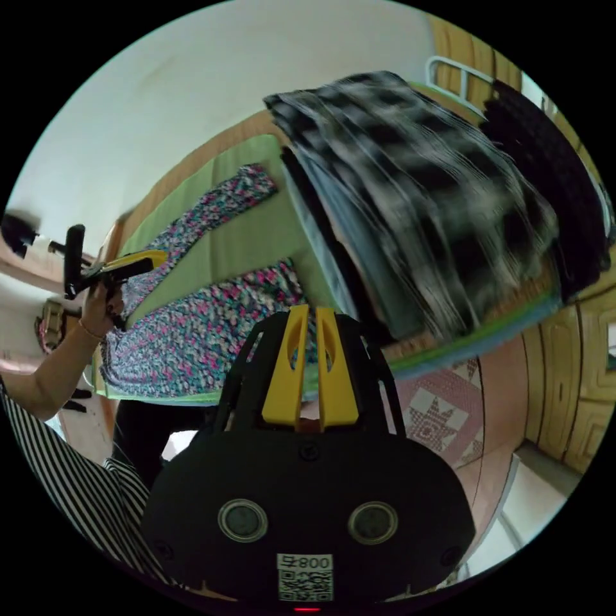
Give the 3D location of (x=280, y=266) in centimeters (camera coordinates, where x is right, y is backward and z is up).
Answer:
(-3.9, -23.0, 6.3)

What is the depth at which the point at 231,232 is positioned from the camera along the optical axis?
0.833 feet

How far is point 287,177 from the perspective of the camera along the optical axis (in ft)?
0.764

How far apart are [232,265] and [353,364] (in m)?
0.235

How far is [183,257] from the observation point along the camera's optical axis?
0.281 metres

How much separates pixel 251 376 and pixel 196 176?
1.702 ft

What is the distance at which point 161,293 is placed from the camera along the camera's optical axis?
11.44 inches

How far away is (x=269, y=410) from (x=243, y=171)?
381 millimetres

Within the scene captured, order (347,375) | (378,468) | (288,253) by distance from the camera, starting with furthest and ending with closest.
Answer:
1. (288,253)
2. (347,375)
3. (378,468)

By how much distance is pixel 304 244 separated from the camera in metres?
0.229

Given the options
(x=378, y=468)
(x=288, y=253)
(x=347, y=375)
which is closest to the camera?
(x=378, y=468)

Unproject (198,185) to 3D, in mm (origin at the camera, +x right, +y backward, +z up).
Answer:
(-259, -310, 301)

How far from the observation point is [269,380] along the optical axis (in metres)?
0.070

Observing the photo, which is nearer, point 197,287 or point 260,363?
point 260,363

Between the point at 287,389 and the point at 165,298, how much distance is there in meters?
0.351

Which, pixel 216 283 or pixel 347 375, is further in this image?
pixel 216 283

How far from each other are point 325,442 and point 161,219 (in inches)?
22.43

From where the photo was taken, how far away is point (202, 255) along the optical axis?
0.870 feet

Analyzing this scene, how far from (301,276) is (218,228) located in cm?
17.7

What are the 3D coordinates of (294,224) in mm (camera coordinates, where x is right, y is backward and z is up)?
(-20, -231, 124)

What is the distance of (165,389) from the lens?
0.855 feet

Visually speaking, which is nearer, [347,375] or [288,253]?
[347,375]

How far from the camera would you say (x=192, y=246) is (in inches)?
10.91
